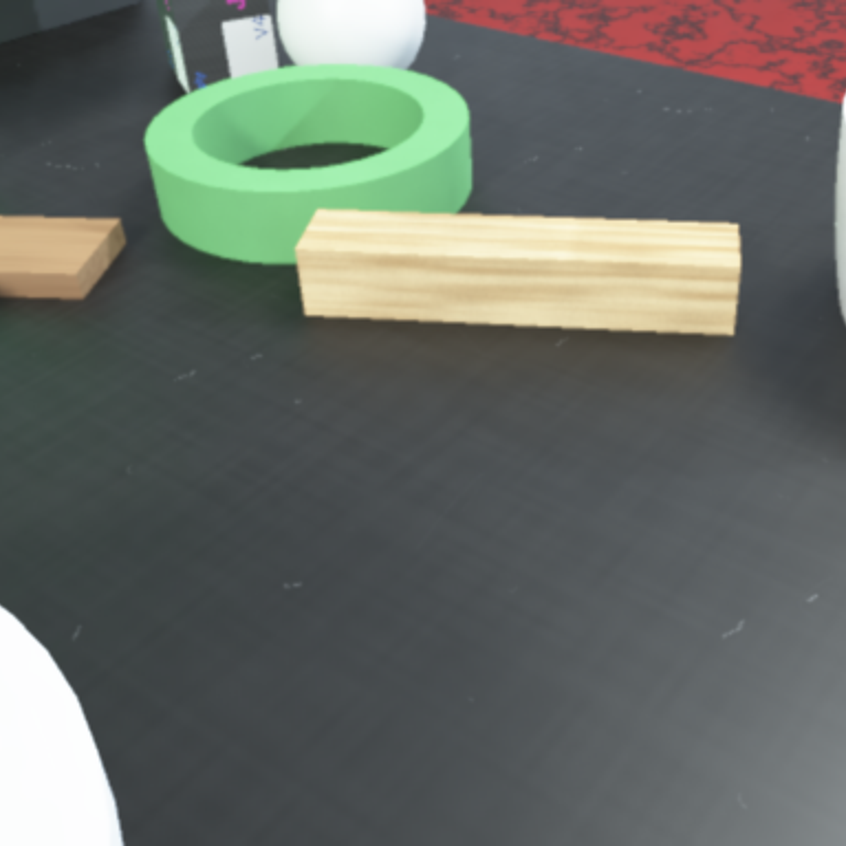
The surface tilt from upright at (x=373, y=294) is 0°.
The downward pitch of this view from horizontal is 37°.
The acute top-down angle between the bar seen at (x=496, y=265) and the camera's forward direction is 76°.
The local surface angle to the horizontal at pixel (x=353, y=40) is 90°.
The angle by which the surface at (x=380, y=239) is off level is 0°.
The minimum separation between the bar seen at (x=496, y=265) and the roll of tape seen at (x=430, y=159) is 0.7 centimeters.
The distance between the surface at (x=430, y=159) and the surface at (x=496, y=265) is 6.2 centimeters.
